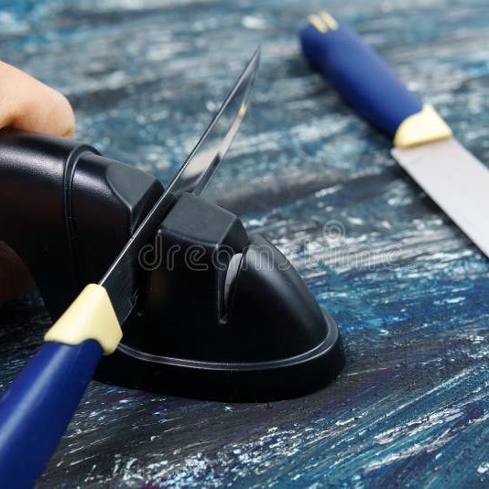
**Width of the cream colored ferrule @ column 88, row 320 greater than 40 mm? Write 1 for yes and 0 for no.**
0

**How far from the camera would you say the black knife sharpener @ column 187, row 266 is?**
Depth: 327 mm.

